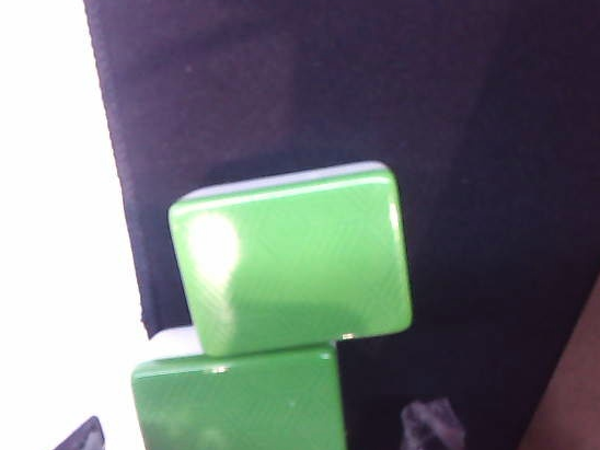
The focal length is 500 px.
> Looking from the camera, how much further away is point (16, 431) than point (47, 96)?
21 mm.
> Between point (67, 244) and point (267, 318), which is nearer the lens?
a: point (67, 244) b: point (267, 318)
b
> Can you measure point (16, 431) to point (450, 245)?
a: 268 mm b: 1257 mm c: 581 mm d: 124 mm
d
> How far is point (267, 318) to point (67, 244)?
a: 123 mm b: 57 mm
b
